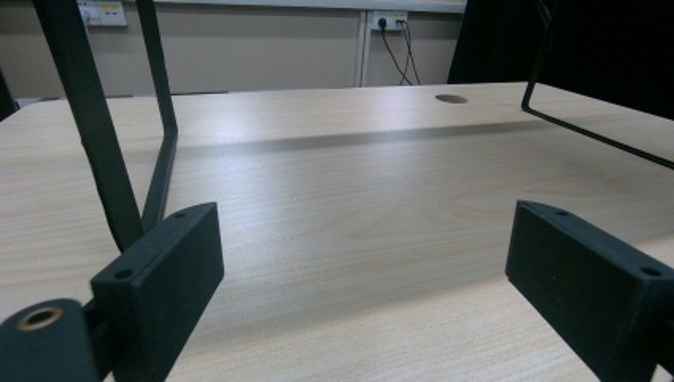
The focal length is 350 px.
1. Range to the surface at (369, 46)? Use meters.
about 1.612 m
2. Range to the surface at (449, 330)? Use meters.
about 0.147 m
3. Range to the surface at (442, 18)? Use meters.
about 1.659 m
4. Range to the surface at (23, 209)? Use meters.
about 0.220 m
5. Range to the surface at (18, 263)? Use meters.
about 0.178 m
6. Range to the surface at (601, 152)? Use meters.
about 0.338 m
